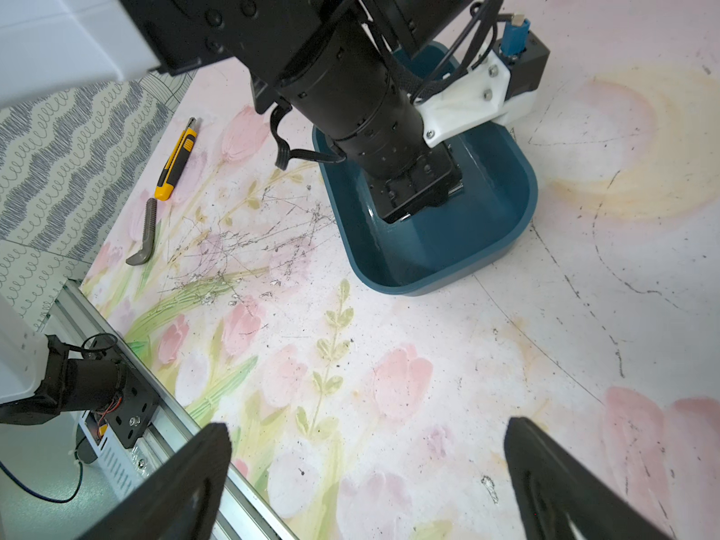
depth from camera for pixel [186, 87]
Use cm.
68.2 centimeters.
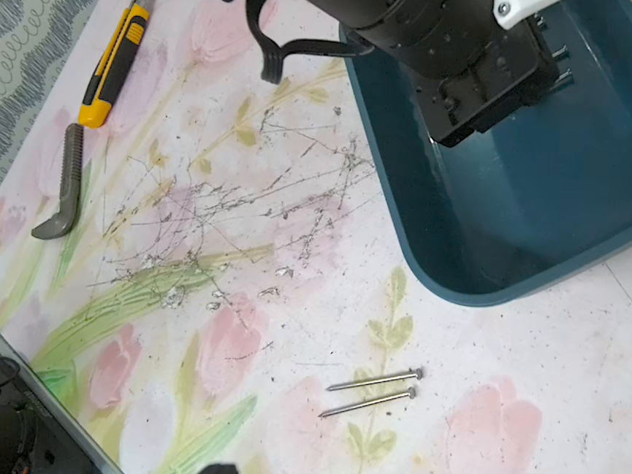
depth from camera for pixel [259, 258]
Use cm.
42.8 centimeters.
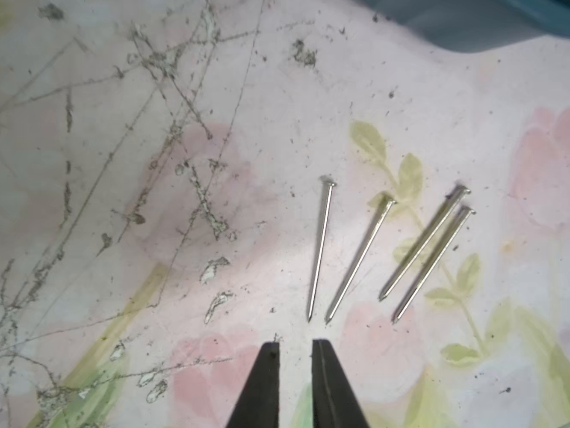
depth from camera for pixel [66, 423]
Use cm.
16.8 centimeters.
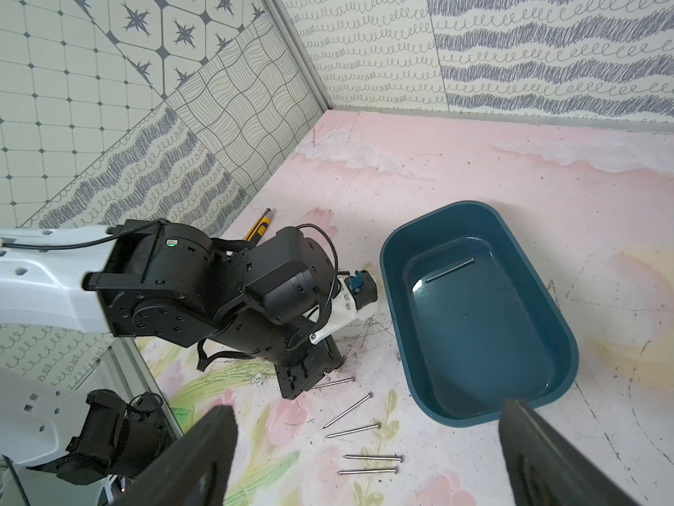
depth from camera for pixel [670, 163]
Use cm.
36.1 centimeters.
